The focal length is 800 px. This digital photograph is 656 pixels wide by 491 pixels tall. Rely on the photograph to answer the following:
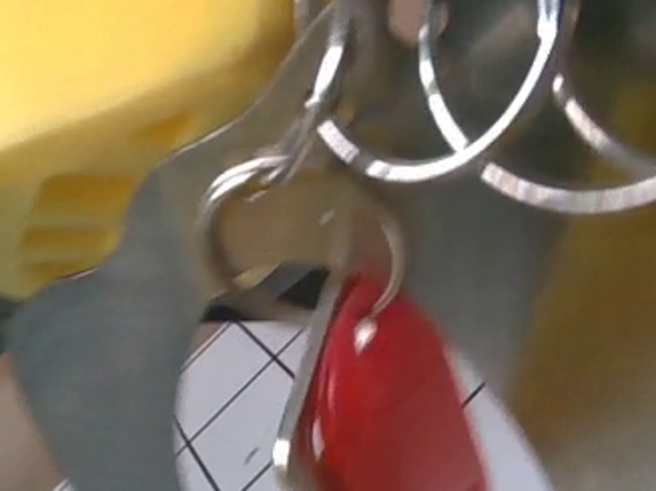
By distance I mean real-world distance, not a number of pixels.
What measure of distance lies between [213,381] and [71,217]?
62.3 centimetres

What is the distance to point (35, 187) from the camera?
0.071m

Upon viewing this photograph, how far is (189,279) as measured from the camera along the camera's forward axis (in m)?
0.097

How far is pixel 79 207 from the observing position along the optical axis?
0.078 metres

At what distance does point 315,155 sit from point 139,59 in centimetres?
2.1

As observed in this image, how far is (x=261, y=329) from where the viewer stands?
0.699 metres

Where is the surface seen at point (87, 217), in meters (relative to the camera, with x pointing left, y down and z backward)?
(0.024, -0.003, -0.080)

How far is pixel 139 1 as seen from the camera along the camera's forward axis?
2.50 inches

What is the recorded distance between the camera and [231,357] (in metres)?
0.695

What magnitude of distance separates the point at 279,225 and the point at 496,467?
1.279ft

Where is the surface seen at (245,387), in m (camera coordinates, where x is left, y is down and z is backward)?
(0.068, 0.118, -0.648)

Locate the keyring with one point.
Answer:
(406, 443)

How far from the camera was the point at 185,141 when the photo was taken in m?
0.069

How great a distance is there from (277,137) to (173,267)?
0.095 feet

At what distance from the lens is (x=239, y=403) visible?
2.091 feet
